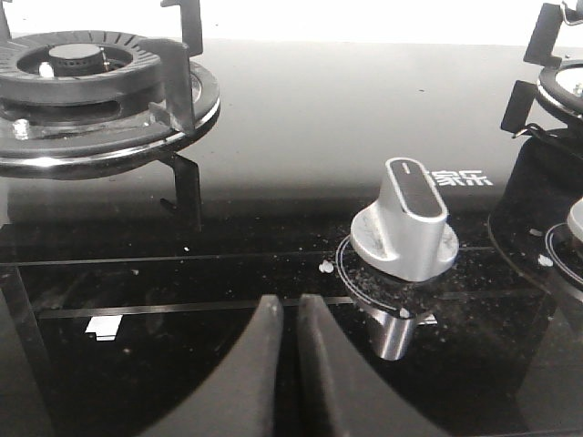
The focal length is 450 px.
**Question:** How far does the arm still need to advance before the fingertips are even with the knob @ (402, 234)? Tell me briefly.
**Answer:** The knob @ (402, 234) lies ahead of the gripper tips, along the gripper axis, by 52 millimeters.

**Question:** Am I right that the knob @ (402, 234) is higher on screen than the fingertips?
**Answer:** Yes.

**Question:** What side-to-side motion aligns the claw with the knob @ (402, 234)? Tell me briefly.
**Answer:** The side-to-side move that centers the gripper on the knob @ (402, 234) is 41 millimeters right.

